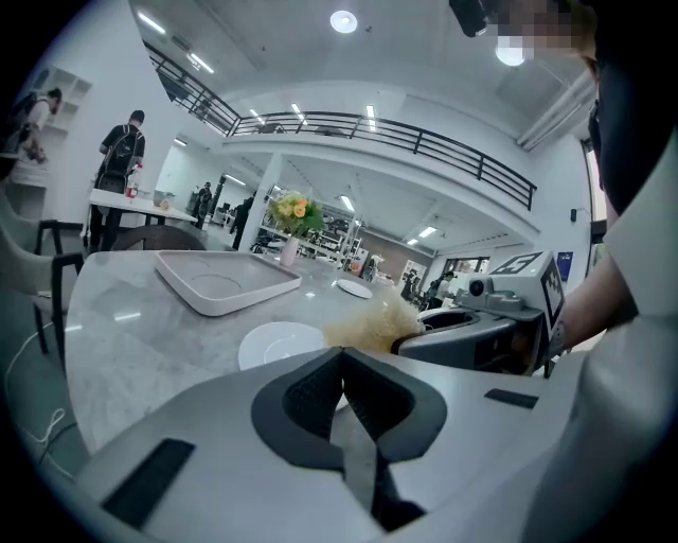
Of the two, the surface at 425,213 and the surface at 445,264, the farther is the surface at 445,264.
Between the surface at 335,233 and the surface at 209,161, the one that comes first in depth is the surface at 335,233.
Out of the surface at 420,325 and the surface at 267,350, the one further from the camera is the surface at 267,350.
The depth at the surface at 233,152 is 3.25 m.
The real-world distance between the surface at 425,213 and the surface at 267,350 is approximately 4.29 m.
